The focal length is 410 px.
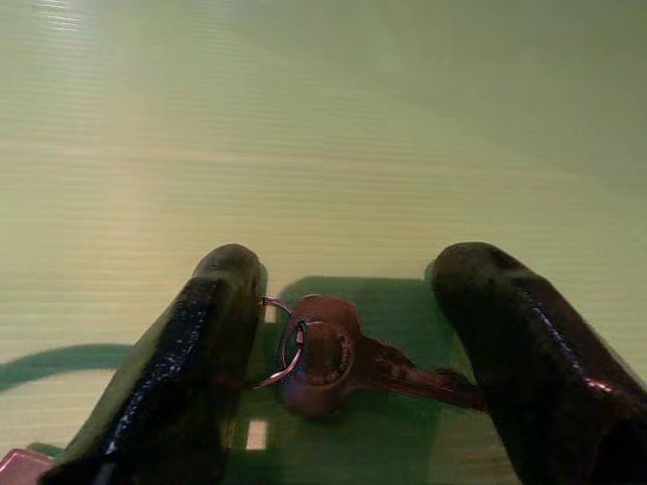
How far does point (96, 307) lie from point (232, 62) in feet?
0.304

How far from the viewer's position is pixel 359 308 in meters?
0.100

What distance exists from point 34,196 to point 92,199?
0.014 meters

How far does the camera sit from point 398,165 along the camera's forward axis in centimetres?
12.8

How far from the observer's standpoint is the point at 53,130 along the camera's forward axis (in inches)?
4.55

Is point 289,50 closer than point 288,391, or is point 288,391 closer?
point 288,391

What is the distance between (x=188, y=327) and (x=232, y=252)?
0.111ft

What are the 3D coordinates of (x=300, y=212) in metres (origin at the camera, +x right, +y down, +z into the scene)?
(-0.006, -0.007, 0.114)

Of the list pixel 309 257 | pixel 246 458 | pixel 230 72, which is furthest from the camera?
pixel 230 72

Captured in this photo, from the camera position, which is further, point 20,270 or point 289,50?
point 289,50

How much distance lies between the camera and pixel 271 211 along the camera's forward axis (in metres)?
0.112

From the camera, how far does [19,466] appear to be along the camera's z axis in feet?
0.249

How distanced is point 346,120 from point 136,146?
0.065 m

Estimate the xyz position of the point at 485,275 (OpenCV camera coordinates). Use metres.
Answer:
(0.035, 0.008, 0.085)

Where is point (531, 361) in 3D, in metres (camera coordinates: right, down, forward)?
(0.035, 0.020, 0.066)

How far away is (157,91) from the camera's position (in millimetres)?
129

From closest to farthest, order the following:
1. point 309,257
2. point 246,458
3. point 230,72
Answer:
point 246,458
point 309,257
point 230,72

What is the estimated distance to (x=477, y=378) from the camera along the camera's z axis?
0.090 meters

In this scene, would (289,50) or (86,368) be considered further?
(289,50)

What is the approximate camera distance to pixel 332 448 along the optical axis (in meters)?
0.087

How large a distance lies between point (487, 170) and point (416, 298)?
0.057 metres

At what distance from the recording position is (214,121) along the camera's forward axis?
12.6 cm

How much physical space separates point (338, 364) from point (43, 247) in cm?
7.6
